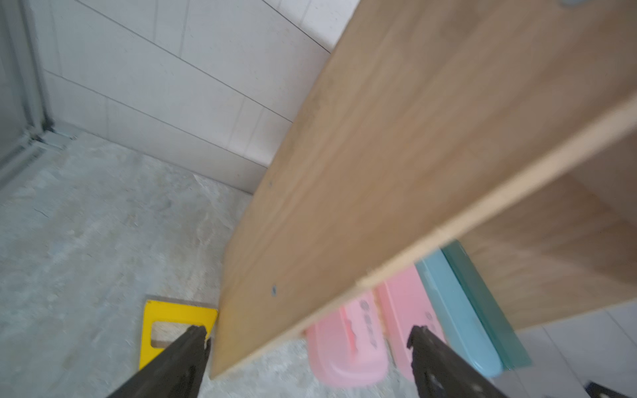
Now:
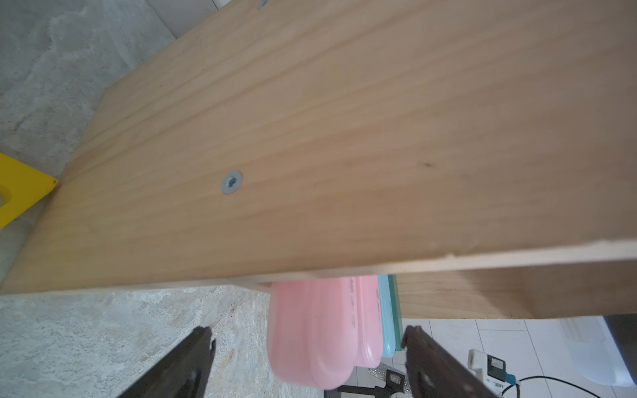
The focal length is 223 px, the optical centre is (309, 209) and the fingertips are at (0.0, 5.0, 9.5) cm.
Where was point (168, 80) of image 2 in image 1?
[246, 236]
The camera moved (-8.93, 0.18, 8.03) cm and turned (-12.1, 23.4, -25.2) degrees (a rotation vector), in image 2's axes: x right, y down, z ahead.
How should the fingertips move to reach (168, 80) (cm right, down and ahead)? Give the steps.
Match in image 1: (246, 236)
Lens distortion: small, but non-square pixels can throw off triangulation
Depth ≈ 17.1 cm
Right of the camera ≈ -10.8 cm
Down from the camera ≈ -9.3 cm
Offset = (right, down, depth) - fingertips = (-10.8, -9.3, 17.1) - (0.0, 5.0, 9.5) = (-10.8, -14.3, 7.6) cm
Between the fingers? no
